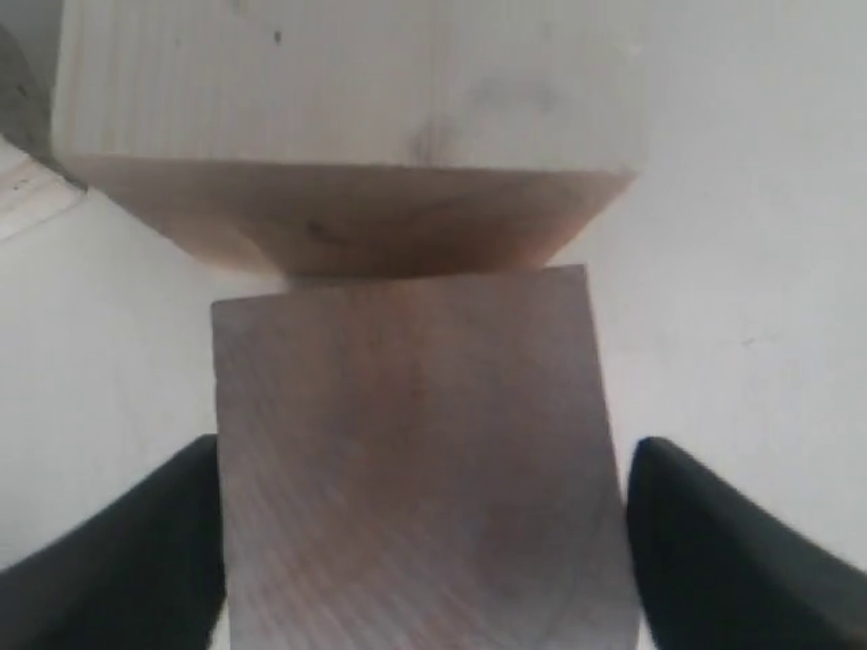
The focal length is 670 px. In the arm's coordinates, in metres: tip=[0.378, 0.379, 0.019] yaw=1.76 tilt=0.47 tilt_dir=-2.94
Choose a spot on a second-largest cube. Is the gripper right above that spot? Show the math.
Second-largest cube: at (413, 462)
Going straight down, the gripper lands at: (428, 475)
Gap right in the picture ~ -0.002 m
Gap up in the picture ~ 0.005 m
Picture right, in the arm's axes = (cos(yaw), sin(yaw)) = (cos(1.76), sin(1.76)) = (-0.188, 0.982)
Picture up, in the arm's axes = (-sin(yaw), cos(yaw)) = (-0.982, -0.188)
Move = gap right * picture right + gap up * picture up = -0.002 * (-0.188, 0.982) + 0.005 * (-0.982, -0.188) = (-0.005, -0.003) m
Goal = tip + move = (0.378, 0.379) + (-0.005, -0.003) = (0.373, 0.376) m
Length of the move = sqrt((-0.005)**2 + (-0.003)**2) = 0.006 m
Lined up (within 0.02 m)? 0.006 < 0.02, so yes
